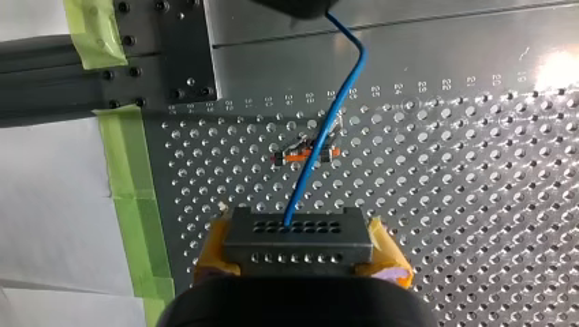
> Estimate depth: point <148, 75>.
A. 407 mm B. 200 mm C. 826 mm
A.
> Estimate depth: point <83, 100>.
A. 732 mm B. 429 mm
B.
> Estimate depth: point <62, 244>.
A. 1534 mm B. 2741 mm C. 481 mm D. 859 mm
C.
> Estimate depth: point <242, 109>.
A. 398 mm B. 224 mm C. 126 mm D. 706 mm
A.
